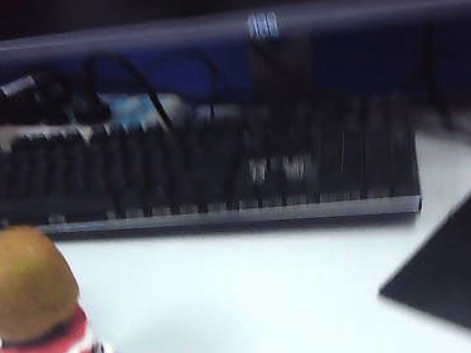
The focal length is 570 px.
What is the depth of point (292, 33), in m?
0.466
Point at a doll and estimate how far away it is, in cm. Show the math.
Location: (22, 290)
Edge pixels: (1, 340), (77, 291)
Size in the image = sqrt((77 - 1)^2 + (340 - 291)^2) = 90 px
Actual size: about 4.7 cm
Depth = focal length * actual size / size in the image = 570 * 4.7 / 90 = 29.8 cm
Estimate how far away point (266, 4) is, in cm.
45.2
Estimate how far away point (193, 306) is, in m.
0.408
